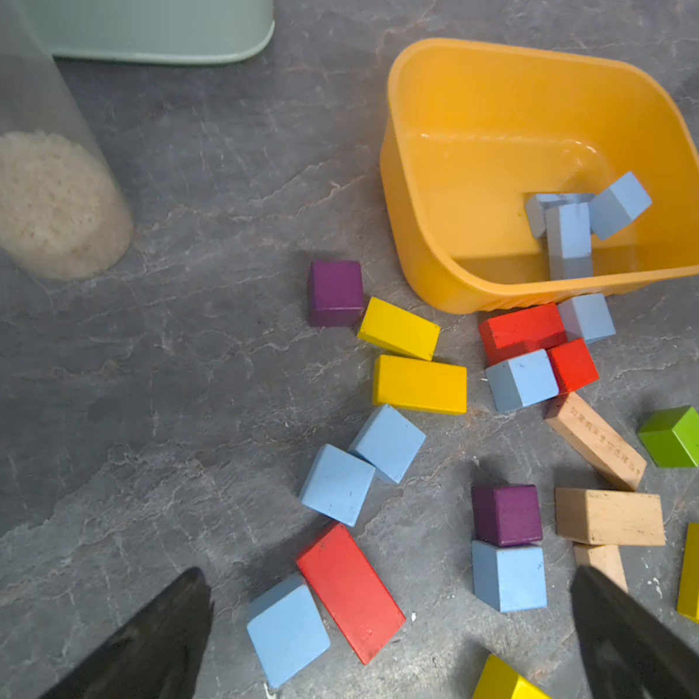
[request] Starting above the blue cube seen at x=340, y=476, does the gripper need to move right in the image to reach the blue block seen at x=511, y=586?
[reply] yes
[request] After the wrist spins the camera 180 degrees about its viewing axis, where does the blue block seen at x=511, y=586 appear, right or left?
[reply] left
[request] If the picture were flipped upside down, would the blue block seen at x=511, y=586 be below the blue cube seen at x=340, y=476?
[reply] no
